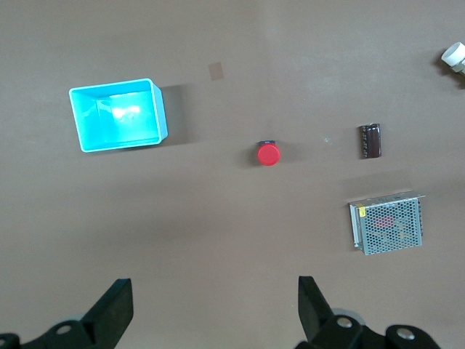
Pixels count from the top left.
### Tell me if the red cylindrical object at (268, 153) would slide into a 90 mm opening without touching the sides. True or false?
True

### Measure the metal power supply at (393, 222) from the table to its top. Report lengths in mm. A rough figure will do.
38 mm

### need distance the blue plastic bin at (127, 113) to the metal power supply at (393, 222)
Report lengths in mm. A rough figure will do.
551 mm

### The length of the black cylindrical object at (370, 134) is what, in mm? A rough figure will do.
61 mm

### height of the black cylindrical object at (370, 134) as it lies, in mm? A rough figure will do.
22 mm

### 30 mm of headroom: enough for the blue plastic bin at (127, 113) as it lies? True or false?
False

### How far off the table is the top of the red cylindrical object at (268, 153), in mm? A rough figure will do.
69 mm

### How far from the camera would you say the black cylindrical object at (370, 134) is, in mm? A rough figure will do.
518 mm

